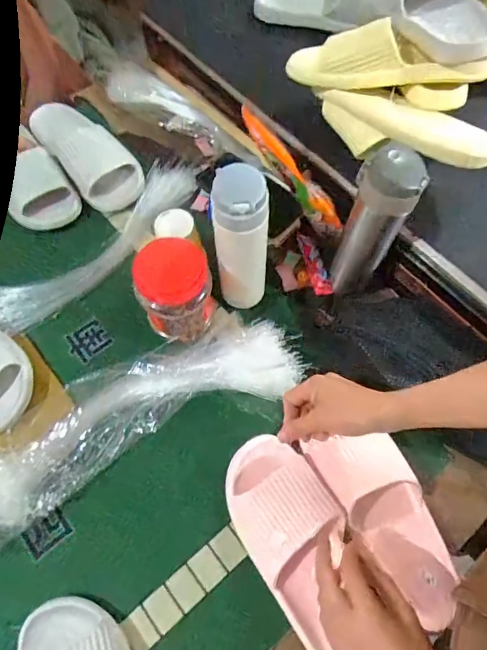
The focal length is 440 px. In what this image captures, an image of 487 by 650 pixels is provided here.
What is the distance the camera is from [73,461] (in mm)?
535

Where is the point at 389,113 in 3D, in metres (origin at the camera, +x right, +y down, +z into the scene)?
(0.189, -0.275, 0.574)

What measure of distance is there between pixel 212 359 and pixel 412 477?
0.910 feet

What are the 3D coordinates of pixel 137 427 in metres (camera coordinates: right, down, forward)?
(-0.136, 0.131, 0.566)

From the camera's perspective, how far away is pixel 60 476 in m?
0.527

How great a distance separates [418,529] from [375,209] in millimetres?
370

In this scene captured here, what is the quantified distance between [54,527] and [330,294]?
46.6cm

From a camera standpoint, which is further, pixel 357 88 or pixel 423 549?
pixel 357 88

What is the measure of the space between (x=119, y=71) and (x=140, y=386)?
2.088ft

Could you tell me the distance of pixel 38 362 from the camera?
61.1 cm

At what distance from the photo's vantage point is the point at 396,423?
41.6 cm

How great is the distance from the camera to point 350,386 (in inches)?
17.85

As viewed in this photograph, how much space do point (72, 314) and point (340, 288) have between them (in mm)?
393

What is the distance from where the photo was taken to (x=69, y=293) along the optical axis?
662mm

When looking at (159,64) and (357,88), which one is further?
(159,64)

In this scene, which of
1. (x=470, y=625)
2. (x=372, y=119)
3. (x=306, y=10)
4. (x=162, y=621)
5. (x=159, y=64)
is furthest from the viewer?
(x=159, y=64)

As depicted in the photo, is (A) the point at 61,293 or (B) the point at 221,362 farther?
(A) the point at 61,293

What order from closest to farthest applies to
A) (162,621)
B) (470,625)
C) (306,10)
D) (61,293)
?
1. (470,625)
2. (162,621)
3. (61,293)
4. (306,10)

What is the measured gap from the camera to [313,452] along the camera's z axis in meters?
0.529

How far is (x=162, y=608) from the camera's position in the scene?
1.613ft

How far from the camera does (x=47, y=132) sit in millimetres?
760

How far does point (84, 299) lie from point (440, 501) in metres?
0.560

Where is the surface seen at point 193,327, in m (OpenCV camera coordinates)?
(-0.070, 0.003, 0.616)
